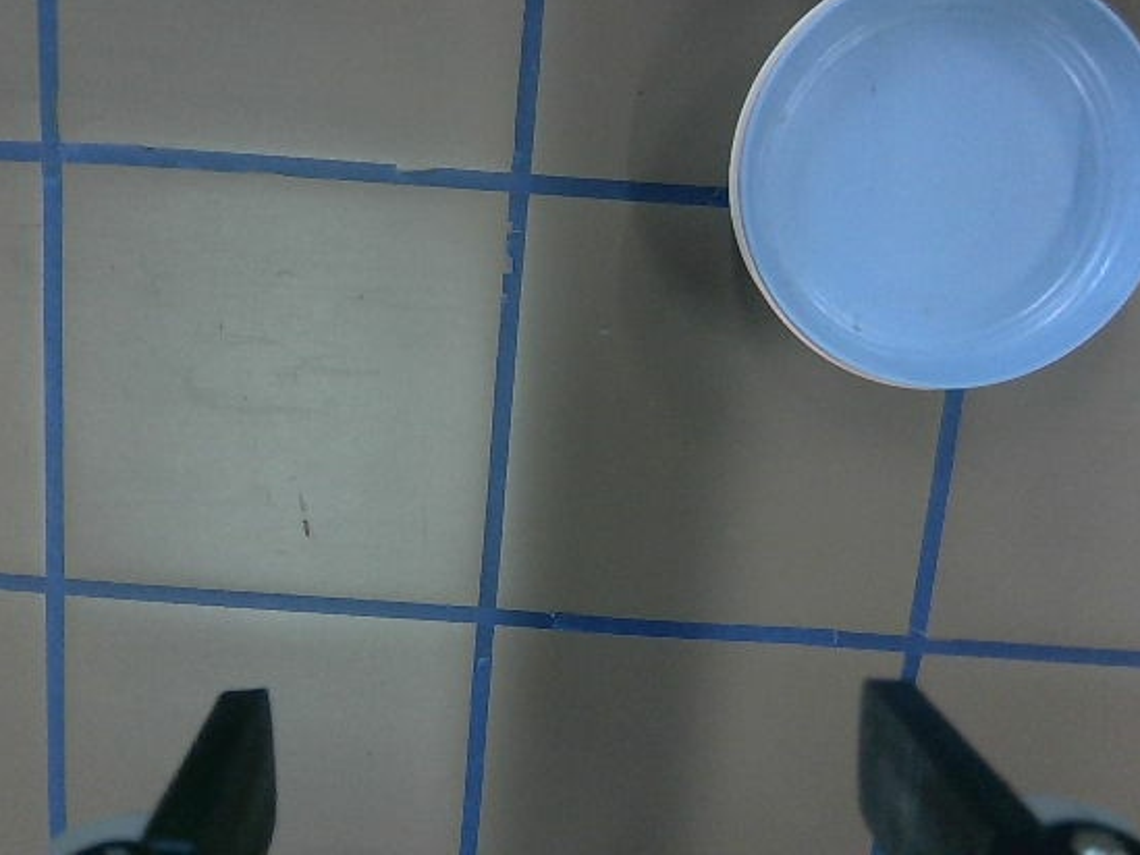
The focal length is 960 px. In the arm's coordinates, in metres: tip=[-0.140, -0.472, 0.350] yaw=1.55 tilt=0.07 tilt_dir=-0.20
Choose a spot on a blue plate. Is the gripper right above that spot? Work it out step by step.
Blue plate: pixel (939, 164)
Where the gripper would land: (517, 346)
Offset right in the picture ≈ 0.214 m
Offset up in the picture ≈ 0.093 m
Picture right, in the arm's axes = (cos(yaw), sin(yaw)) = (cos(1.55), sin(1.55)) = (0.021, 1.000)
Picture up, in the arm's axes = (-sin(yaw), cos(yaw)) = (-1.000, 0.021)
Move = offset right · picture right + offset up · picture up = 0.214 · (0.021, 1.000) + 0.093 · (-1.000, 0.021) = (-0.089, 0.216) m
New position = tip + move = (-0.140, -0.472) + (-0.089, 0.216) = (-0.229, -0.256) m
Length of the move = √((-0.089)² + 0.216²) = 0.234 m
Lined up (within 0.02 m)? 0.234 ≥ 0.02, so no
